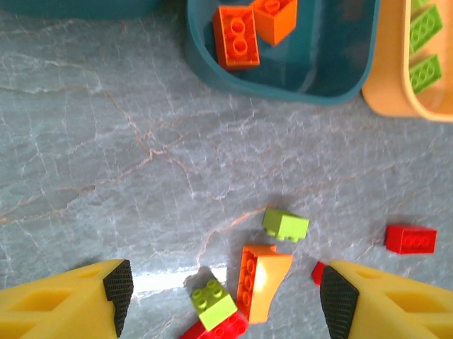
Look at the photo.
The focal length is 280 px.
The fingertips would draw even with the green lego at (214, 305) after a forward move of 95 millimetres.
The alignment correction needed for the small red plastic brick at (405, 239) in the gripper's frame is 217 millimetres right and 150 millimetres down.
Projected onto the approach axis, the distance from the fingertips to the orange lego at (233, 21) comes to 197 millimetres.
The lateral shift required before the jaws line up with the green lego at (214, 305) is 10 millimetres left.
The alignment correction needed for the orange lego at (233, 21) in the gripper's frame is 5 millimetres right and 84 millimetres up.
